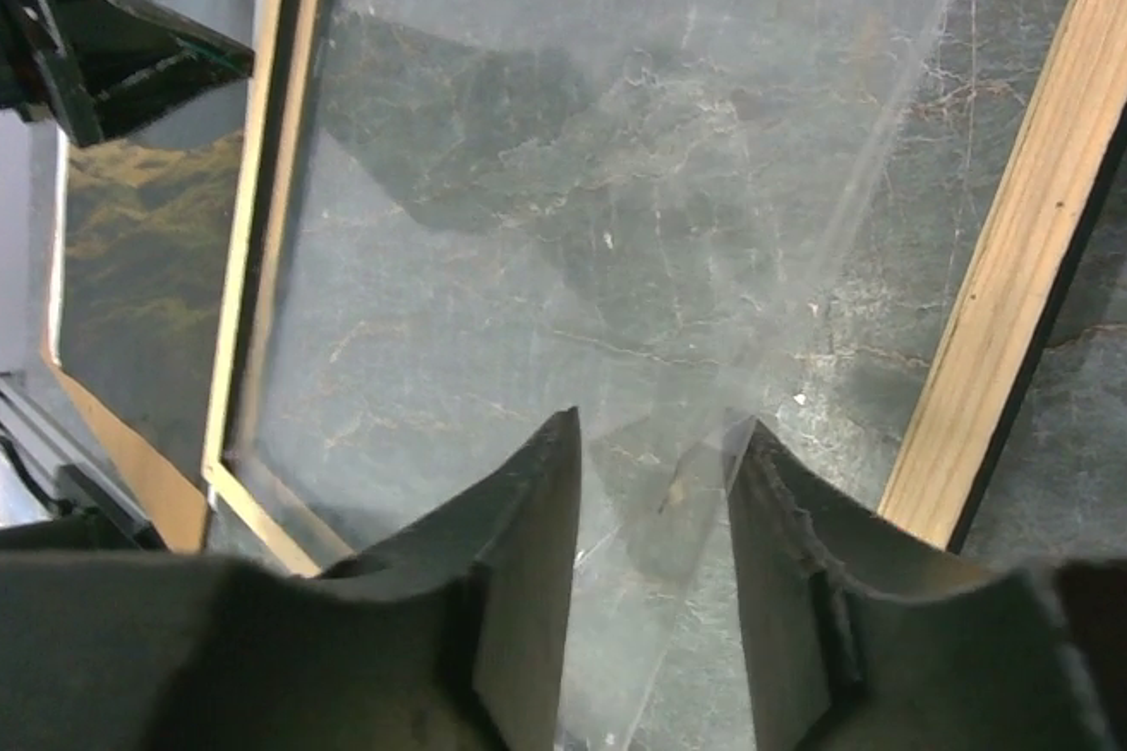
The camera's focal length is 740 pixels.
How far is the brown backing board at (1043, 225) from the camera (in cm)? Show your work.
Physical size: about 1.8 cm
Opposite edges: (994, 205), (1076, 239)
Size in the image = sqrt((1076 - 994)^2 + (239 - 205)^2) = 89 px
Depth = focal length * physical size / size in the image = 740 * 1.8 / 89 = 15.0 cm
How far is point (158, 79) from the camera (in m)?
0.316
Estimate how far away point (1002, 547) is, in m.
0.167
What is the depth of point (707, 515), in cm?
21.5
